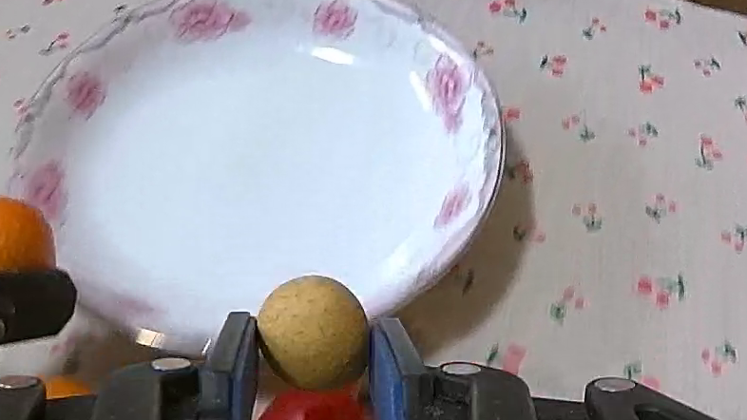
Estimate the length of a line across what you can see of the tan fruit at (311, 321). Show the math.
Actual span ≈ 2.4 cm
Endpoints: (301, 278), (329, 389)
Span in the image = sqrt((329 - 301)^2 + (389 - 278)^2) = 114 px
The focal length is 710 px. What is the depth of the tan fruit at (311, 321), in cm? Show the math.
Depth = focal length * actual span / span in the image = 710 * 2.4 / 114 = 14.9 cm
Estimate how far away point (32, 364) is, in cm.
23.6
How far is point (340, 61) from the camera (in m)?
0.312
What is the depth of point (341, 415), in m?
0.195
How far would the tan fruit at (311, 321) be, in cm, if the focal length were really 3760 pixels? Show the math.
Depth = focal length * actual span / span in the image = 3760 * 2.4 / 114 = 79.2 cm
